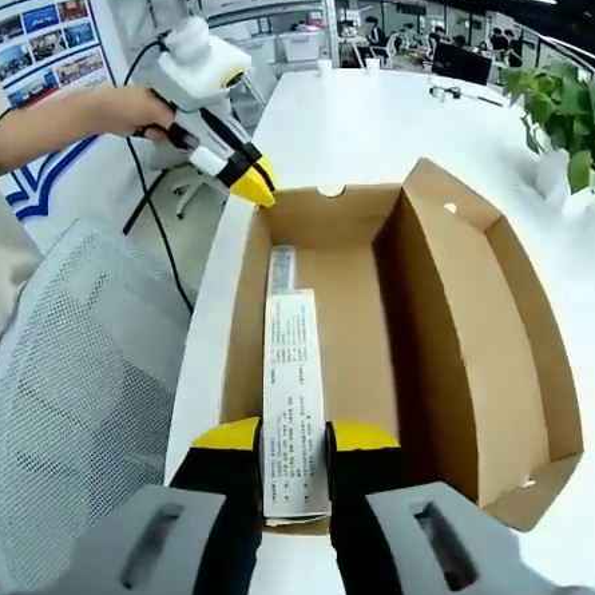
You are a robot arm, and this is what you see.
**Question:** Which is the closer of the two, the open shoe box near [455, 342] or the long white carton near [294, 396]?
**Answer:** the long white carton

**Question:** Teleop here, how wide is the long white carton near [294, 396] so I can set the jaws, in cm?
**Answer:** roughly 2.5 cm

